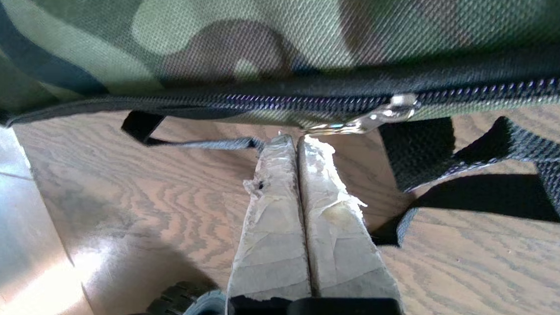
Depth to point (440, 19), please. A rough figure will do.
roughly 7 cm
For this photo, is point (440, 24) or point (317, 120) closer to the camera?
point (440, 24)
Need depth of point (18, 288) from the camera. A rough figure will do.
roughly 87 cm
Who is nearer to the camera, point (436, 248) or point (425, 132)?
point (425, 132)
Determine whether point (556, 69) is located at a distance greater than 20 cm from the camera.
no
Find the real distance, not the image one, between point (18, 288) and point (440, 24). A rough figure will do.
roughly 119 cm
